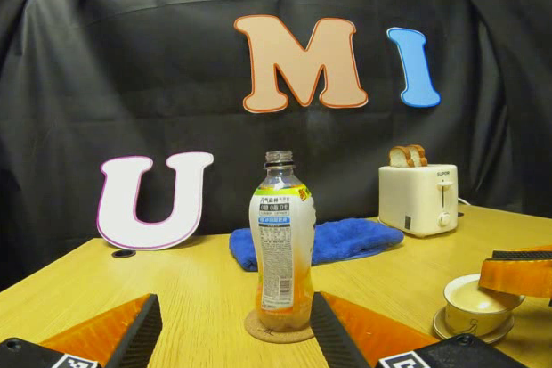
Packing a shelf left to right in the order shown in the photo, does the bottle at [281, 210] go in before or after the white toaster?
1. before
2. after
1.
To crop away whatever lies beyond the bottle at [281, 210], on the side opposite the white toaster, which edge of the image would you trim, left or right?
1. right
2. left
2.
